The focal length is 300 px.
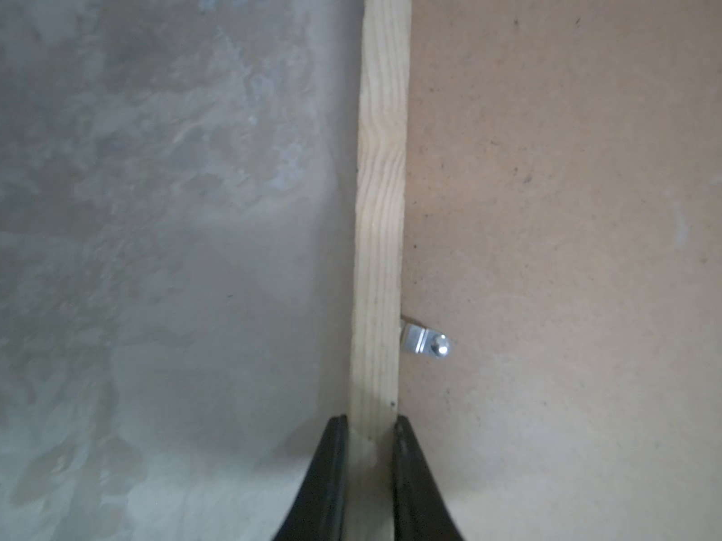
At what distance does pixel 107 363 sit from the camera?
0.359ft

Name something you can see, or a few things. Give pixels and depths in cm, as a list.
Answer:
- metal clip (424, 344): 10.4 cm

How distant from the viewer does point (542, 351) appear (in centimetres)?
10.3

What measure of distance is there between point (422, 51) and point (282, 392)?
4.72 inches

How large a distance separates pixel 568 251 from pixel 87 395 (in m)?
0.173

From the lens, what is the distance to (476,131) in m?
0.100

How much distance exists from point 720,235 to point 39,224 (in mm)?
234

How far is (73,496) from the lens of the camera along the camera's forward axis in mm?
112

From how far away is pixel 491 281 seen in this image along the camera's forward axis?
0.335 ft

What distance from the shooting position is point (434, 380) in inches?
4.14

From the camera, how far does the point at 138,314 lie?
109mm

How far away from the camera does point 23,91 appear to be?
10.6 cm

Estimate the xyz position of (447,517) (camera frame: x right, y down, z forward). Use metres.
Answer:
(0.017, 0.045, 0.060)

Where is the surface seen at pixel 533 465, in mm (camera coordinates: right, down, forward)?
(60, 63, 105)

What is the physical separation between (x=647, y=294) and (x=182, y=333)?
16.1cm
